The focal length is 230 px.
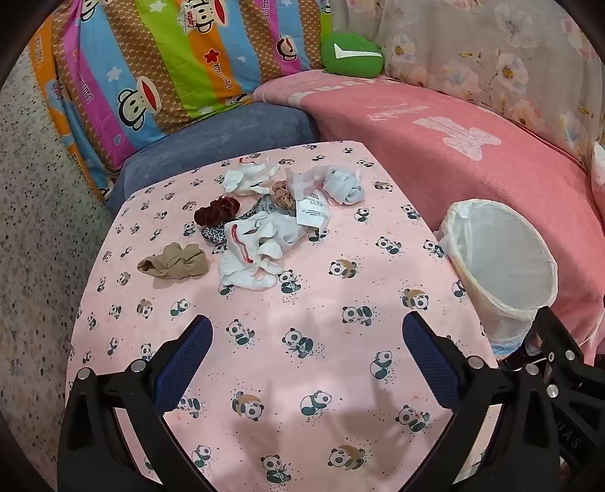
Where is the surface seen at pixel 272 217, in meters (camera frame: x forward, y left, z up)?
(0.313, 0.049, 0.041)

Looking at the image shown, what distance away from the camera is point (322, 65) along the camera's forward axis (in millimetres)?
1015

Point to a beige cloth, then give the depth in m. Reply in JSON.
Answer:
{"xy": [176, 261], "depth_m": 0.290}

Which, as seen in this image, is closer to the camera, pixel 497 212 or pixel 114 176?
pixel 497 212

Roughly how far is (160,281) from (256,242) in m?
0.175

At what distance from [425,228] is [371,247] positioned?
100 mm

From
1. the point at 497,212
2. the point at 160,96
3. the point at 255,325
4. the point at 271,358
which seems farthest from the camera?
the point at 160,96

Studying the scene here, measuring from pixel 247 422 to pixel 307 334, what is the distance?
12.2 cm

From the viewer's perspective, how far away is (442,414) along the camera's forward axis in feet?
0.544

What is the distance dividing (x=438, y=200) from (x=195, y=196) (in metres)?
0.546

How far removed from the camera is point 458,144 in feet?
1.410

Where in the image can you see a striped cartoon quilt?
(151, 76)

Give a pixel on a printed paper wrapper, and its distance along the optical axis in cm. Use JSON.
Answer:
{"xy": [314, 212], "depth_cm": 32.6}

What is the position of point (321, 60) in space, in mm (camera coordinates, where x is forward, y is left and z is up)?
(985, -73, 1044)

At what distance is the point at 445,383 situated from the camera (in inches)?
2.53

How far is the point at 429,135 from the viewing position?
0.456m

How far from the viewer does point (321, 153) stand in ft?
1.643

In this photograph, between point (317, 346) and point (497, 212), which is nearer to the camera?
point (317, 346)

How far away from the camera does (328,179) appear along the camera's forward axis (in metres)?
0.358

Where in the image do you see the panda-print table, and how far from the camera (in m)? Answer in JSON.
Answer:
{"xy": [321, 379], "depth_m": 0.213}

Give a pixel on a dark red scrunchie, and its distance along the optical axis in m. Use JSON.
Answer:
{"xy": [217, 210], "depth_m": 0.335}

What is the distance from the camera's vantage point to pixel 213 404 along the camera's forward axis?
0.648 feet

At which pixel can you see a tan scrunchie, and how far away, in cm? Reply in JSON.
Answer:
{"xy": [283, 195], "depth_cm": 34.5}
